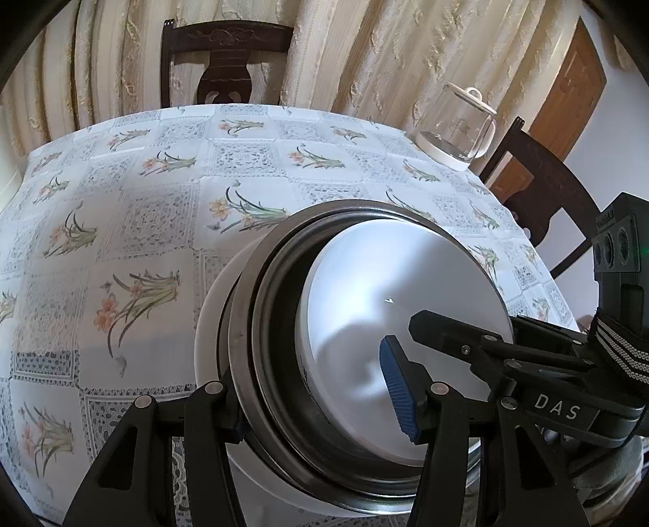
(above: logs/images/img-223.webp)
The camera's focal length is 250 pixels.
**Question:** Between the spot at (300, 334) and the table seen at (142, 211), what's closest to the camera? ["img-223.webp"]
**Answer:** The spot at (300, 334)

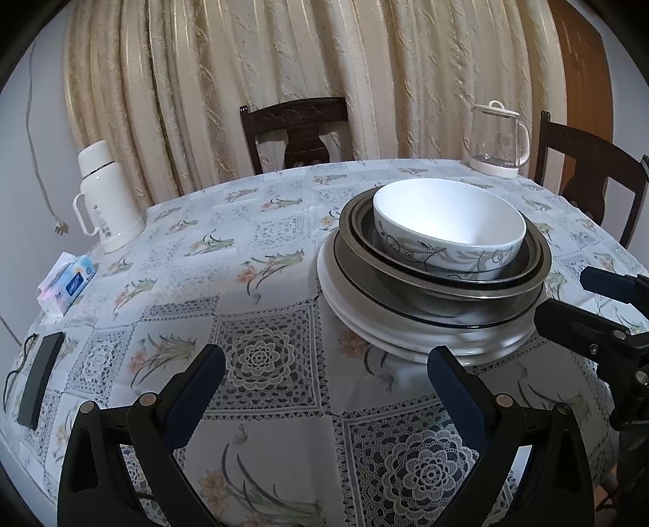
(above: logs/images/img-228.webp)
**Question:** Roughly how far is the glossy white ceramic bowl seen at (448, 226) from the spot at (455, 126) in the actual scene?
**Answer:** 84.1 cm

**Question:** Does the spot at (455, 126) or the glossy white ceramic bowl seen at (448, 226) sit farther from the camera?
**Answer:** The spot at (455, 126)

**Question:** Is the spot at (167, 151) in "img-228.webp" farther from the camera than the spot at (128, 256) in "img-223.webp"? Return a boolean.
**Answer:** True

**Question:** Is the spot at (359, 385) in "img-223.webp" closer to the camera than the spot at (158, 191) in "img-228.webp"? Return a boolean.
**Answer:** True

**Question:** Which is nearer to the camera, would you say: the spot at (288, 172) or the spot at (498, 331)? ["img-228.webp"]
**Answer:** The spot at (498, 331)

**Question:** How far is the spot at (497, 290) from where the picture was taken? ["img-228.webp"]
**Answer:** 10.6 cm

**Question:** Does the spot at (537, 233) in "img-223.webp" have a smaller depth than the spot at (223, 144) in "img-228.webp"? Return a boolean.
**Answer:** True

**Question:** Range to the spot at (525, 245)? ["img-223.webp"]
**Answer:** 39.4 cm

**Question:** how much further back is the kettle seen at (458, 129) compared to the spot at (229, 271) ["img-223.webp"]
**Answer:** 31.7 cm

